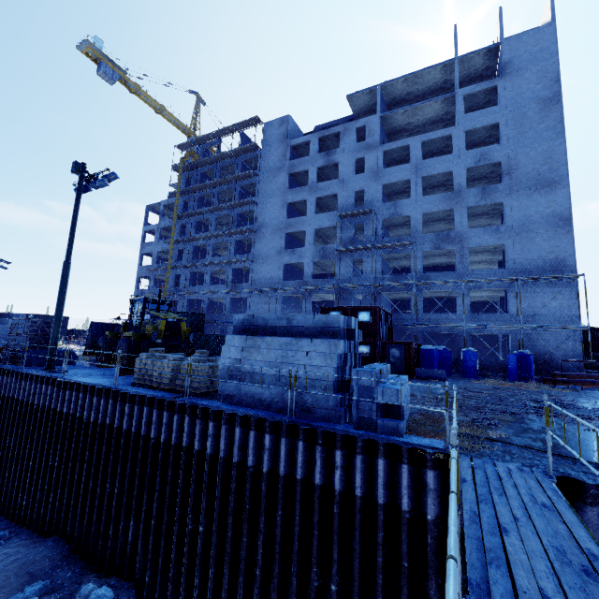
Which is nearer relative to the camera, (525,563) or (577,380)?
(525,563)

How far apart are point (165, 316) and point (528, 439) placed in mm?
14620

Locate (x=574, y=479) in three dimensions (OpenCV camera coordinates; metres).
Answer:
(4.83, 3.17, 5.27)

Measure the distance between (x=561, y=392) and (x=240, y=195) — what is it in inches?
1579

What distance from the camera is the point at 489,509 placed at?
3998 mm

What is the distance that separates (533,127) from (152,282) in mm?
51192

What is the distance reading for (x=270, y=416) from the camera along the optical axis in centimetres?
838

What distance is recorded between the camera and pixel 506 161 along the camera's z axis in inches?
1087

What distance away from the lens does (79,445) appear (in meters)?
11.9

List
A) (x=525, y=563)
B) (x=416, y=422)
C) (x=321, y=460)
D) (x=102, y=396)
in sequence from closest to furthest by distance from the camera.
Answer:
(x=525, y=563) < (x=321, y=460) < (x=416, y=422) < (x=102, y=396)

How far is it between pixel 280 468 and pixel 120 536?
22.5 ft

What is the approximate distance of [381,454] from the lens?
666 cm

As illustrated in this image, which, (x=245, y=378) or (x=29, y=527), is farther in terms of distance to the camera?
(x=29, y=527)

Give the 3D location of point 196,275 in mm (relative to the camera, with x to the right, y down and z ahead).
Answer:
(-15895, -3668, 46031)

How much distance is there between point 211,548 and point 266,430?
3888mm

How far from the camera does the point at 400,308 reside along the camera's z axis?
37.7m

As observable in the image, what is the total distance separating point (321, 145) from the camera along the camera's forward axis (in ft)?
131

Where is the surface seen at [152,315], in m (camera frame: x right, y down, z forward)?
(-7.70, 0.86, 15.64)

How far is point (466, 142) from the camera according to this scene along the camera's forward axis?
3212 centimetres

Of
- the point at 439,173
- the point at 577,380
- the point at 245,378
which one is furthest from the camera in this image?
the point at 439,173

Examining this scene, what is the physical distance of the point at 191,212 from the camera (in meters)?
44.4

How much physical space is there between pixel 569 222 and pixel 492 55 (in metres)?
19.7

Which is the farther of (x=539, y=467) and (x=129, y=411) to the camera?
(x=129, y=411)
